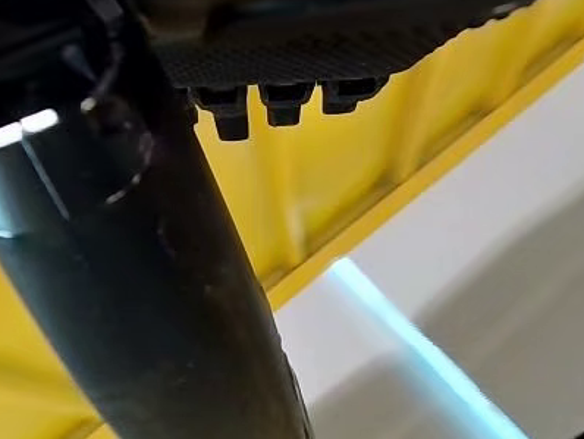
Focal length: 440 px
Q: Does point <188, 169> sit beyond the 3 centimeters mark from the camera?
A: yes
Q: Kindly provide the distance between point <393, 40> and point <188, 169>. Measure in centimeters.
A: 3.4 centimeters
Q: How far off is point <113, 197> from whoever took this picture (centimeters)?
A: 5.7 centimeters
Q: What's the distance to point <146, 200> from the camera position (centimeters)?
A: 6.0 centimeters
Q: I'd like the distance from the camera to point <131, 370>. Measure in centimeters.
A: 6.4 centimeters
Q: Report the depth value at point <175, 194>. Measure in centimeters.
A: 6.4 centimeters
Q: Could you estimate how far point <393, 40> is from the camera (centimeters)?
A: 6.3 centimeters
